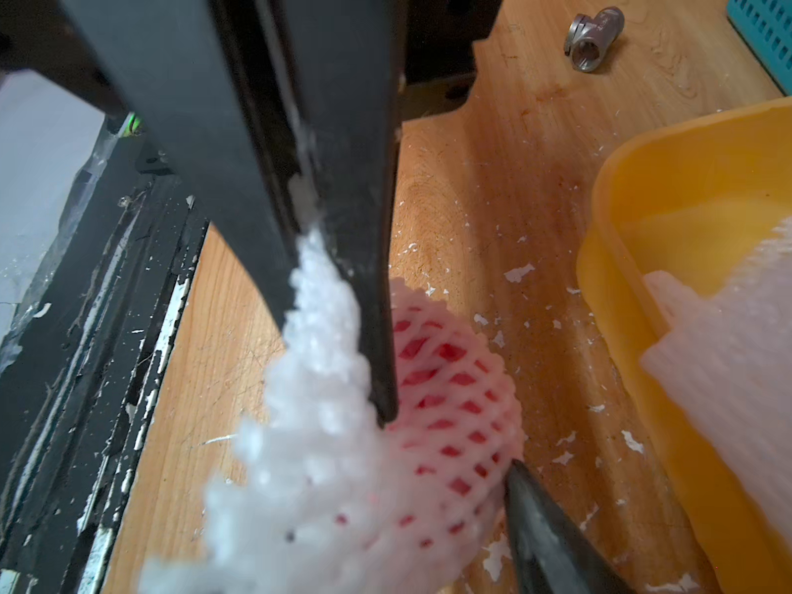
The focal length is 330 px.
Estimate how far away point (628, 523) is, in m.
0.17
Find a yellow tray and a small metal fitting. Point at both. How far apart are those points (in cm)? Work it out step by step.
Yellow tray: at (695, 190), depth ~ 23.5 cm
Small metal fitting: at (593, 33), depth ~ 33.0 cm
Difference across the image ~ 17.2 cm
Depth difference = 33.0 - 23.5 = 9.5 cm
Distance = sqrt(difference across the image**2 + depth difference**2) = sqrt(17.2**2 + 9.5**2) = 19.6 cm
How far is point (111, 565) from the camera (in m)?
0.19
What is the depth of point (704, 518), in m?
0.16
